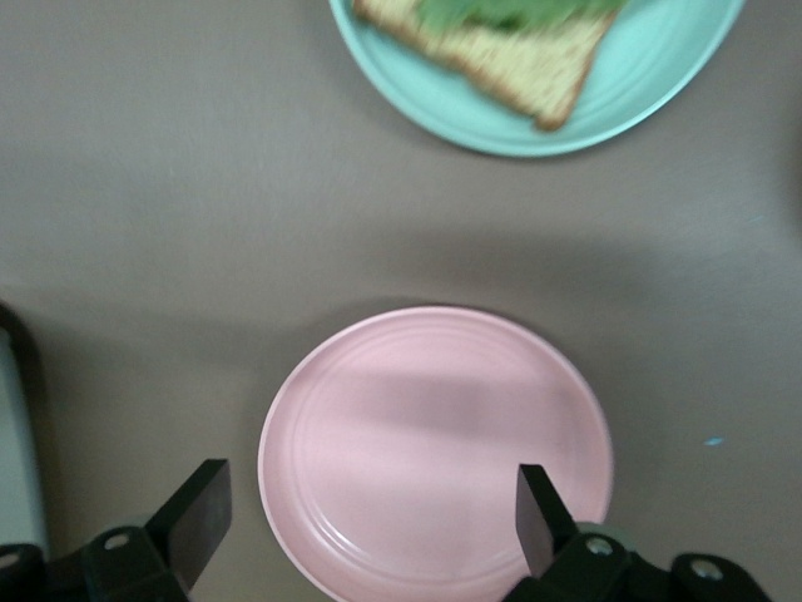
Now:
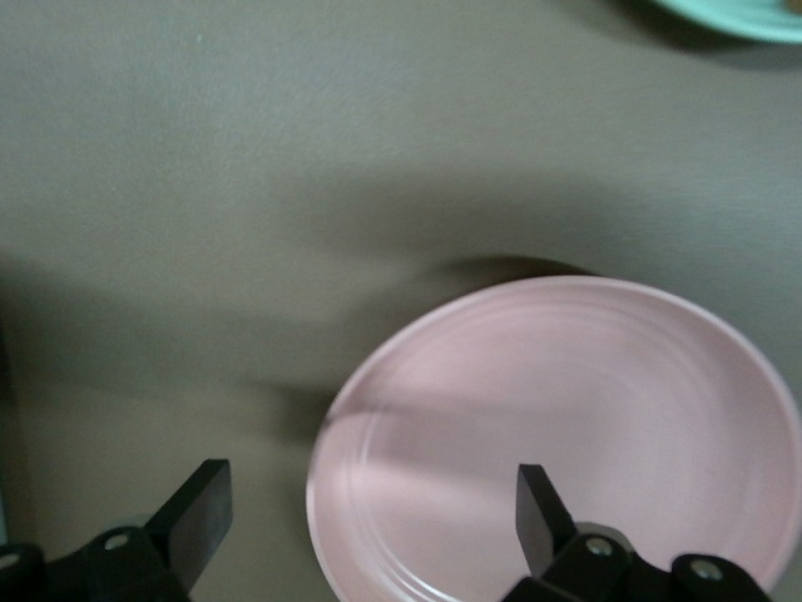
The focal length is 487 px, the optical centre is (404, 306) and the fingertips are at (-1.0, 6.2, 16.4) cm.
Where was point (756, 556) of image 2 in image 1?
[586, 498]
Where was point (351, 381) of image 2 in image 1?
[295, 372]
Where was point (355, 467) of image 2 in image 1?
[297, 438]
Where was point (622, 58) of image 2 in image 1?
[433, 163]
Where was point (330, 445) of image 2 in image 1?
[278, 422]
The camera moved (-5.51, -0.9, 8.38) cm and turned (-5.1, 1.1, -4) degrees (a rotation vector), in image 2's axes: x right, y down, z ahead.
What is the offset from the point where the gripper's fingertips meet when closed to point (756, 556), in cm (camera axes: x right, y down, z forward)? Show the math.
Match in image 1: (586, 498)
Lens distortion: small
With the camera's turn undone = (586, 498) rotated by (5.1, -1.1, 4) degrees = (558, 460)
Shift in x = 558 − 756 = -198 px
Pixels from centre = 558 − 404 = 154 px
Depth = (focal length × move right − pixels from centre × move ahead) / shift = (487 × (-5.51) − 154 × 8.38) / (-198) = (-2683.37 − 1290.52) / (-198) = -3973.89 / (-198) = 20.1 cm
Right of the camera = (x − centre x) × depth / focal length = (756 − 404) × 20.1 / 487 = 14.5 cm
Down from the camera = (y − centre y) × depth / focal length = (556 − 306) × 20.1 / 487 = 10.3 cm
From the fingertips = (right, down, depth) − fingertips = (14.5, 10.3, 20.1) − (-1.0, 6.2, 16.4) = (15.5, 4.1, 3.7) cm
Is that point where the fingertips would close? no
